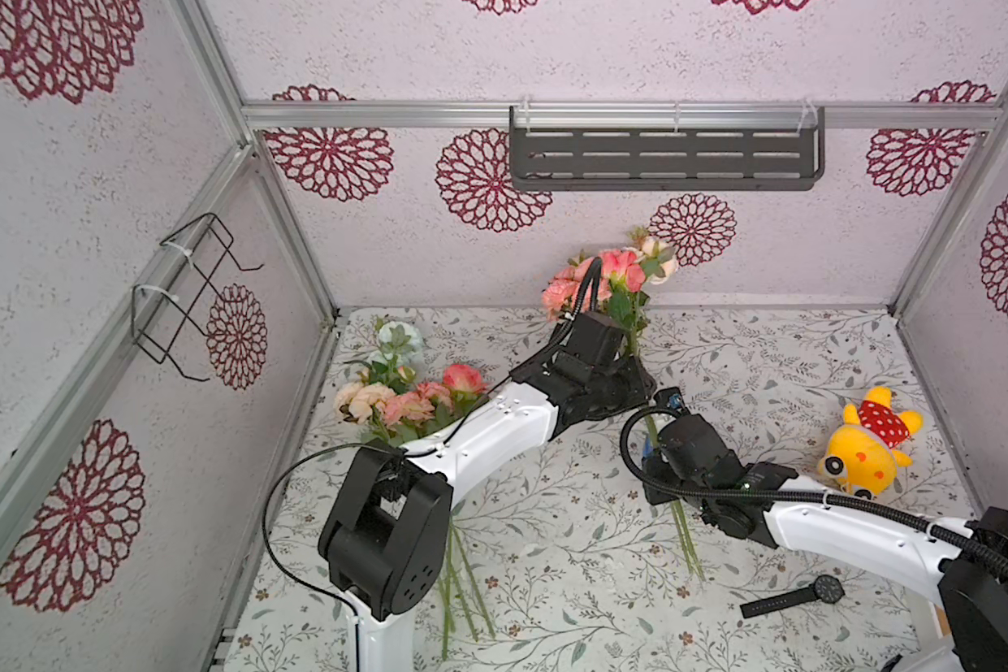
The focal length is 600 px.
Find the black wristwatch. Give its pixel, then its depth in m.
(828, 588), 0.873 m
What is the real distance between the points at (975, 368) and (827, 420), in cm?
28.6
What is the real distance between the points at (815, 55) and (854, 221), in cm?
34.1
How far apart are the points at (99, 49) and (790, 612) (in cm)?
111.9
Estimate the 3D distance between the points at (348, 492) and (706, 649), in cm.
55.2
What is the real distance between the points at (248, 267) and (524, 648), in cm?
68.0
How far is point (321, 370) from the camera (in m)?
1.174
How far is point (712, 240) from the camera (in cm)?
117.2
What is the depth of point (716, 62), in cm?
90.3
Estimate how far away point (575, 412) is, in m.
0.688
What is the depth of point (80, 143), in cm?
66.8
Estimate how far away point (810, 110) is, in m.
0.932
